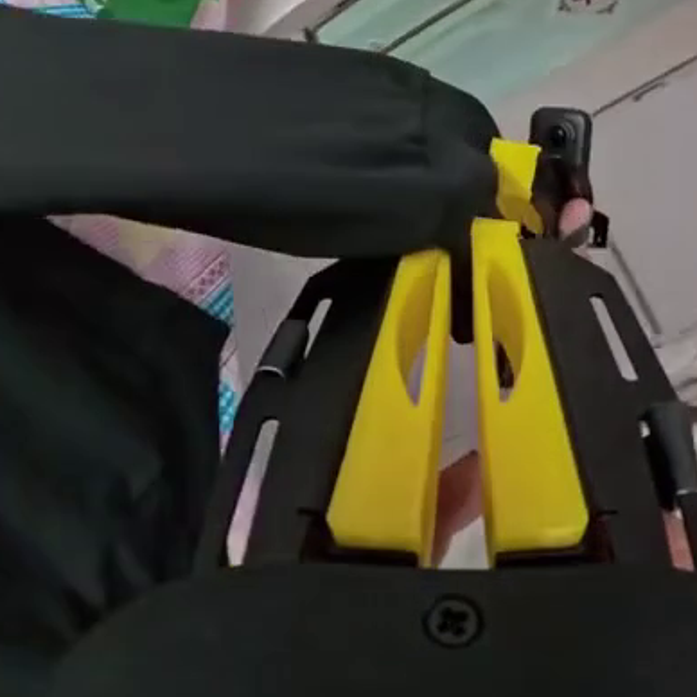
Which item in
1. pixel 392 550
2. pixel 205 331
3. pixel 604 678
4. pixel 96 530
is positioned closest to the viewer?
pixel 604 678

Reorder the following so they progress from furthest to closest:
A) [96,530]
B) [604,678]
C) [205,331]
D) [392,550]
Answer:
1. [205,331]
2. [96,530]
3. [392,550]
4. [604,678]

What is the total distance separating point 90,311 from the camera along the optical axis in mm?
330

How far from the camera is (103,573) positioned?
28.0 cm

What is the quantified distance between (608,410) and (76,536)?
0.304 metres

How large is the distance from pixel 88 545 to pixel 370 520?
0.279 metres

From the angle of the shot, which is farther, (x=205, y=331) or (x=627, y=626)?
(x=205, y=331)

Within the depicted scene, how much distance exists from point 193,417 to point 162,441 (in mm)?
37

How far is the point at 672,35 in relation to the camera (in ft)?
3.555

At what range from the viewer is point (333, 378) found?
0.088 metres

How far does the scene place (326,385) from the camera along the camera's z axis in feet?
0.287

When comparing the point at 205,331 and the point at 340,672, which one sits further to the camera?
the point at 205,331

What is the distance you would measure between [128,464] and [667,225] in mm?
1355

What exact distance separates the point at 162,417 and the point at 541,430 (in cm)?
33.1

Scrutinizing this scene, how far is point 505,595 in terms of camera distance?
0.175ft

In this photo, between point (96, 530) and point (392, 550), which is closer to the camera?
point (392, 550)

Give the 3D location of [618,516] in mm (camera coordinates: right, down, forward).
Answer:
(36, 25, 62)

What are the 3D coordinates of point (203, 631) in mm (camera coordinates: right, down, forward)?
(-18, 34, 56)

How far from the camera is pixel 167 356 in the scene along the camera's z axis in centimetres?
38.0

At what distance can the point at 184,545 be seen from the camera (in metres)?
0.341

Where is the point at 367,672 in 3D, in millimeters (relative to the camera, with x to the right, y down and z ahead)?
(0, 35, 51)

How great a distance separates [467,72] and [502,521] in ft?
6.302

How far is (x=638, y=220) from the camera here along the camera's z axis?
119.1cm
